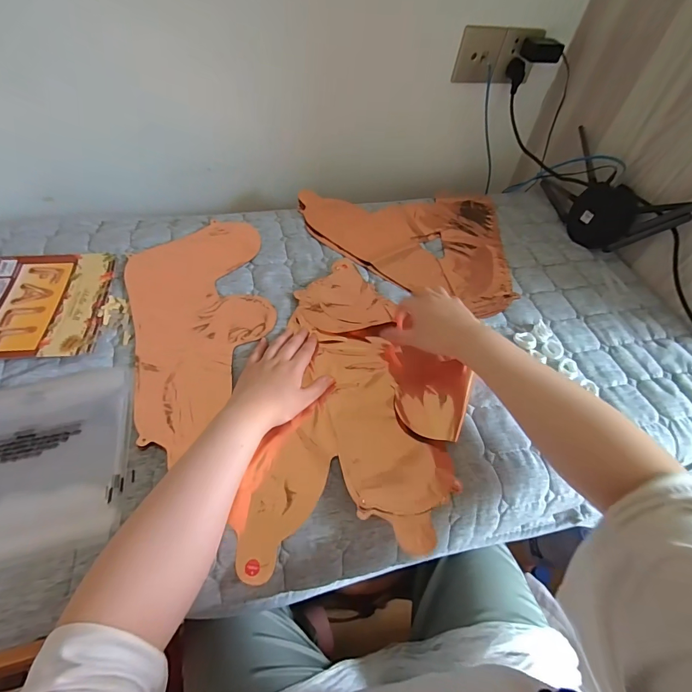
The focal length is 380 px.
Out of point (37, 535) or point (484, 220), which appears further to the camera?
point (484, 220)

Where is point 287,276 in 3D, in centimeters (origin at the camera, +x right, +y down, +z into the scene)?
(-9.8, -11.6, 62.5)

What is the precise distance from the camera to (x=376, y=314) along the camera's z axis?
1.911 feet

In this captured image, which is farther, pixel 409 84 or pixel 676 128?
pixel 409 84

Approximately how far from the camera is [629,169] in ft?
2.186

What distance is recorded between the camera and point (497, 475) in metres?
0.453

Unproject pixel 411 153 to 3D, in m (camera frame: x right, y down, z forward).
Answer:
(0.140, -0.414, 0.807)

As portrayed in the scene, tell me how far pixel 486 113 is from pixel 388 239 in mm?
343

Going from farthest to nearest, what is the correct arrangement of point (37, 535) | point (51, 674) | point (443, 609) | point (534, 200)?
point (534, 200) → point (443, 609) → point (37, 535) → point (51, 674)

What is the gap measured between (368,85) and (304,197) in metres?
0.256

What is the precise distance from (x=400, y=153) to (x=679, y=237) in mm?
522

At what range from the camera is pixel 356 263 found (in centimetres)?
65.1

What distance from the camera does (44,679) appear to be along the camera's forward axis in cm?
26.3

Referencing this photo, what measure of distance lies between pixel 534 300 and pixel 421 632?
55.5cm

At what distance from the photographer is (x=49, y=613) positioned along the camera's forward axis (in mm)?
336

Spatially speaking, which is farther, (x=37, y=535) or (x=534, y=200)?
(x=534, y=200)

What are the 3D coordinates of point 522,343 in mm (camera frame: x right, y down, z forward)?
(265, -4, 562)

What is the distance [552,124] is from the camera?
31.67 inches

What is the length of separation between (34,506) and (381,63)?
87.9cm

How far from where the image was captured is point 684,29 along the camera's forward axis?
56.1 centimetres

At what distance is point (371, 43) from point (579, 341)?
0.657 metres

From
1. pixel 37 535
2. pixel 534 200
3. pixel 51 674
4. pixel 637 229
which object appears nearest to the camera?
pixel 51 674

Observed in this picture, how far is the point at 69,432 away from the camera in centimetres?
44.1
